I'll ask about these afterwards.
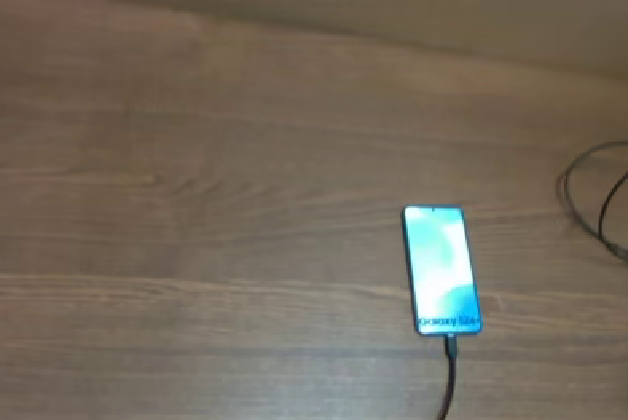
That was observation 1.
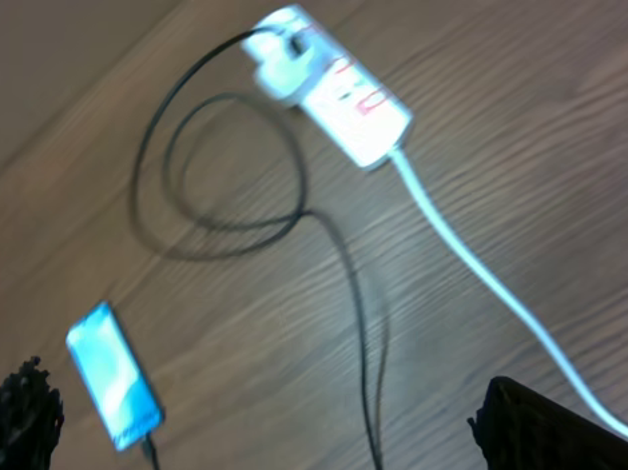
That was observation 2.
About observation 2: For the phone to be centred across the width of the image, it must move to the right.
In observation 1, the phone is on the right.
